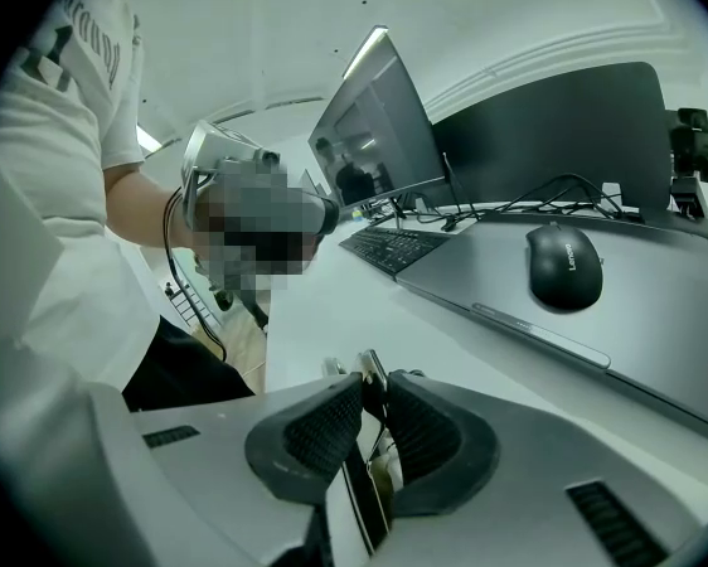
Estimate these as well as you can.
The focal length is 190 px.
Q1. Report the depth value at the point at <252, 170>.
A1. 6.5 in.

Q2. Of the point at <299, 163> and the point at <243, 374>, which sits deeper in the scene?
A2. The point at <299, 163>.

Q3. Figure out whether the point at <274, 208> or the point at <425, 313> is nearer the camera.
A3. The point at <274, 208>.

